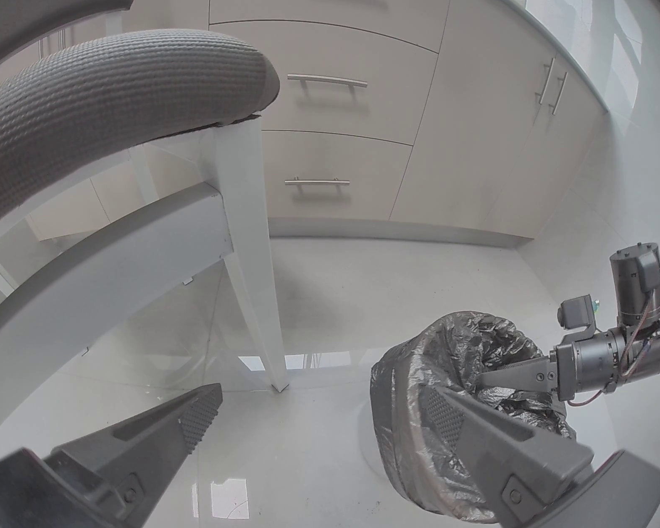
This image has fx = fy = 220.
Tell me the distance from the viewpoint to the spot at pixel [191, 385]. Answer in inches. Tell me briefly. It's about 13.0 inches away.
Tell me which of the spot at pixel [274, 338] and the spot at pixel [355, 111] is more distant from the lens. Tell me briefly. The spot at pixel [355, 111].
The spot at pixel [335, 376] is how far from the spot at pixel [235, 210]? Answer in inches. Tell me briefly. Around 15.4 inches, point to point.
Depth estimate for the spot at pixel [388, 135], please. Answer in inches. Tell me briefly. Looks like 18.1 inches.
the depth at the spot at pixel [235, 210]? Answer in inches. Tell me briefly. That's 4.1 inches.
